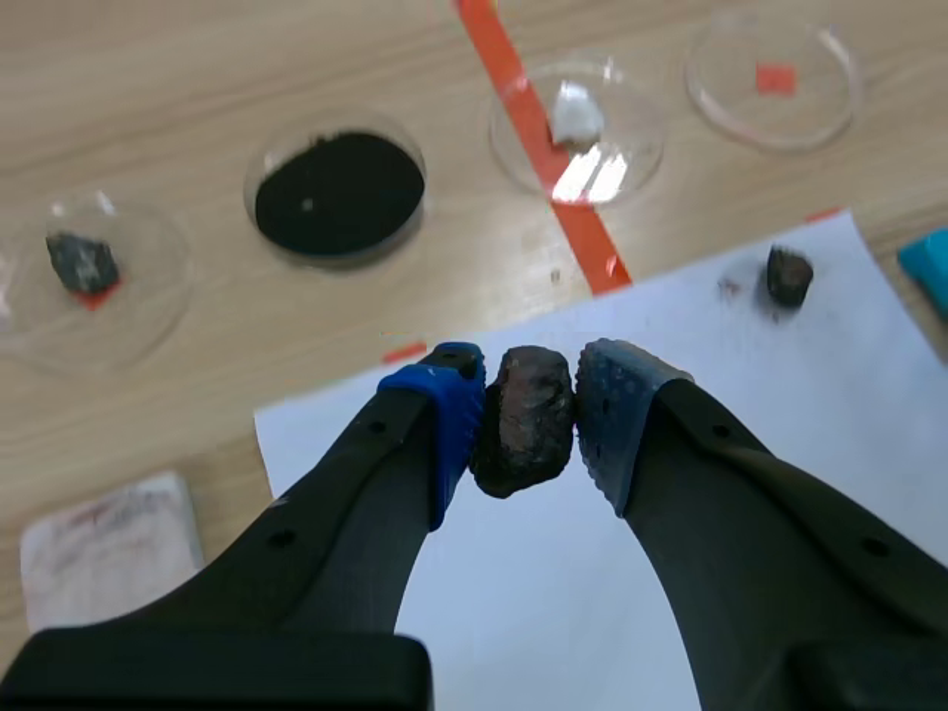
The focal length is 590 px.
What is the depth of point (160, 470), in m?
0.243
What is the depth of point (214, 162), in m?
0.296
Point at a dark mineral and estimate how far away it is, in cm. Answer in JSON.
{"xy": [525, 445], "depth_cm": 13.8}
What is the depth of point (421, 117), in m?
0.305
